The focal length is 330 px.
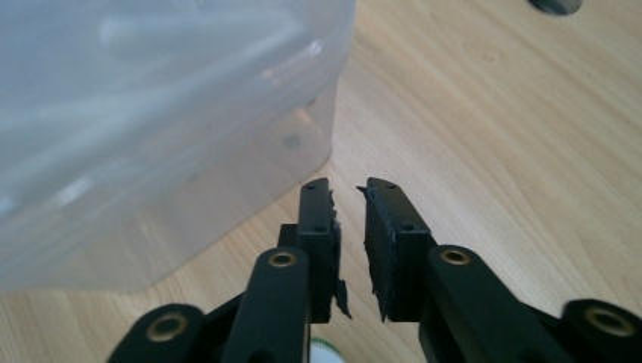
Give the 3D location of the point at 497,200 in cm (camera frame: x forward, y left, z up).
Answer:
(21.4, -11.6, -1.2)

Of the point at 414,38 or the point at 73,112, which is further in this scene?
the point at 414,38

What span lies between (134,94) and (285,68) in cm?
5.0

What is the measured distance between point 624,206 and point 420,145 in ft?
0.447

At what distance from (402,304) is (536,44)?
0.924ft

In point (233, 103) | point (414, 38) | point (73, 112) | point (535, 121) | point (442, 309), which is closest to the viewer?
point (442, 309)

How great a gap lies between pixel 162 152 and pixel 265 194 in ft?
0.309

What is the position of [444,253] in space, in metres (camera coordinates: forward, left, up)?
(0.070, -0.027, -0.015)

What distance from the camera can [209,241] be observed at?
0.654 ft

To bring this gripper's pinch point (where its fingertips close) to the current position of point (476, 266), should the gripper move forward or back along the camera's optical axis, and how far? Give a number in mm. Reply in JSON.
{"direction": "back", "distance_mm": 47}

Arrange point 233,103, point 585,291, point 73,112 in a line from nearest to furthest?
point 73,112, point 233,103, point 585,291

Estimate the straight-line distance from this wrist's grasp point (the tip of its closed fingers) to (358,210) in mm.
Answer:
101

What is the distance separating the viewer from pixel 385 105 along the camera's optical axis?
24.3cm

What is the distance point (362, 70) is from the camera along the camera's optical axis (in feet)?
0.836

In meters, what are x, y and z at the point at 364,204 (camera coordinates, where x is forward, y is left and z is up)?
(0.213, -0.028, -0.015)

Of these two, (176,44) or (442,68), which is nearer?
(176,44)

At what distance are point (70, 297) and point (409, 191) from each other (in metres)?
0.216

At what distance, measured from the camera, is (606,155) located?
0.746 feet

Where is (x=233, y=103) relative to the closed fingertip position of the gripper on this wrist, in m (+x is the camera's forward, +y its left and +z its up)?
(0.001, 0.039, 0.033)

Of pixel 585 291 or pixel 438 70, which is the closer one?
pixel 585 291

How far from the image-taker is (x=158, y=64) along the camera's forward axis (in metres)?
0.096

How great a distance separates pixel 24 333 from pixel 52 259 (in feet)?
0.410

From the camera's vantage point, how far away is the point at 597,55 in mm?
262

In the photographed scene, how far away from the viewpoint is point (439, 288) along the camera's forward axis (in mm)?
63

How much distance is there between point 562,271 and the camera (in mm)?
197

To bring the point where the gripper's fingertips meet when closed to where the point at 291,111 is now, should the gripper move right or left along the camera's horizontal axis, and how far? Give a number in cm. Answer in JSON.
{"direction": "left", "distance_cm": 2.0}

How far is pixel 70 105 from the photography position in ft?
0.295
